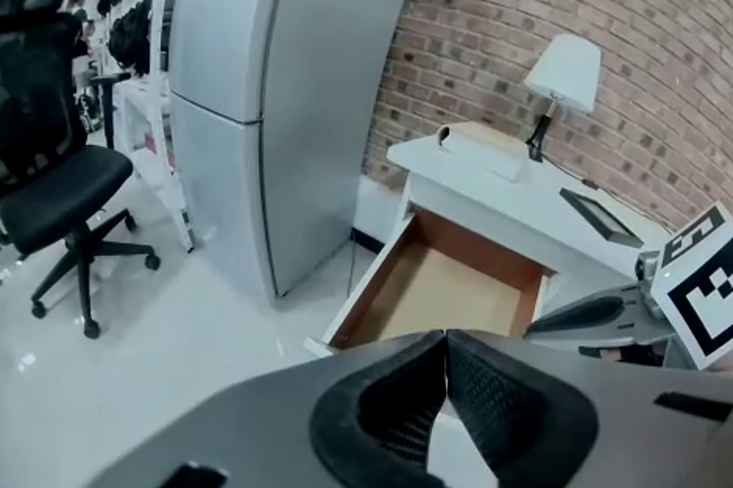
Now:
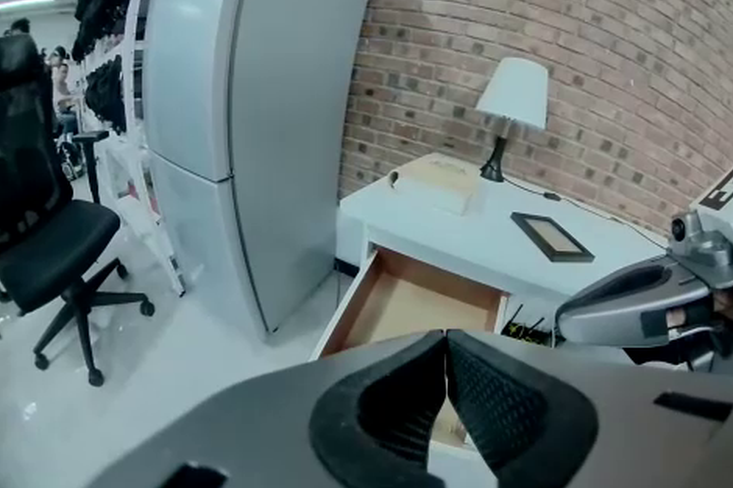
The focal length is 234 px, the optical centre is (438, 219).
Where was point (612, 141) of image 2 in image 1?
[652, 136]
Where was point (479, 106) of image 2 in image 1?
[526, 82]
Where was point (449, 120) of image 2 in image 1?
[491, 94]
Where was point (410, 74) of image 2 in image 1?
[455, 42]
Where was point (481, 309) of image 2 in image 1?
[514, 289]
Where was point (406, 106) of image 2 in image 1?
[446, 75]
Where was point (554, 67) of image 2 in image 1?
[604, 53]
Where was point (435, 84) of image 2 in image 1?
[480, 56]
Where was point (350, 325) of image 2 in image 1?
[373, 295]
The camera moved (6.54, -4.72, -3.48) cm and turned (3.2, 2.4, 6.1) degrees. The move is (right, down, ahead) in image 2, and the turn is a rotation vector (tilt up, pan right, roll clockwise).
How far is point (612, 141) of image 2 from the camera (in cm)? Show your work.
In image 1: (652, 136)
Lens distortion: too large to triangulate
Estimated depth ≈ 72.7 cm
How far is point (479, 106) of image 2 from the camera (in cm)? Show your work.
In image 1: (526, 82)
Lens distortion: too large to triangulate
Estimated depth ≈ 64.7 cm
